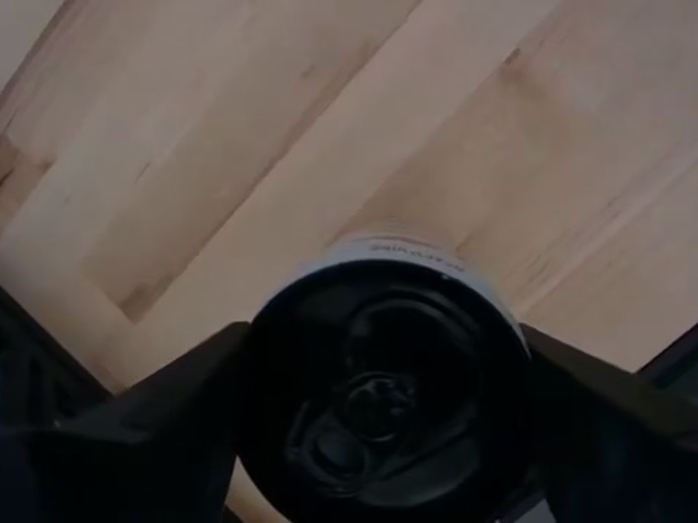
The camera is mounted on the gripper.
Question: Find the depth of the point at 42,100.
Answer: around 0.245 m

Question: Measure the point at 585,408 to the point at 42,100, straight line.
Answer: around 0.283 m

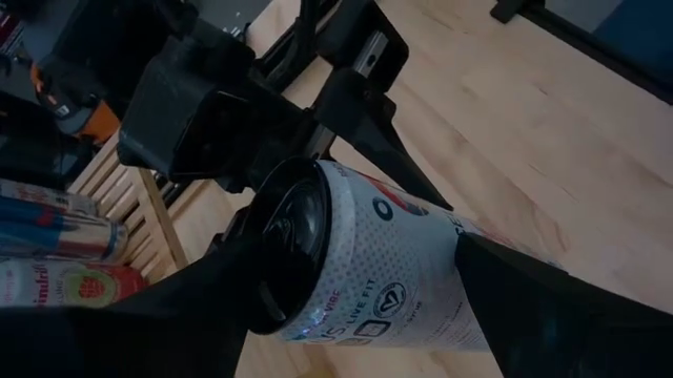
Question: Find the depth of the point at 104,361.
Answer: around 0.041 m

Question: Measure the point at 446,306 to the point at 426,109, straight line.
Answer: around 0.369 m

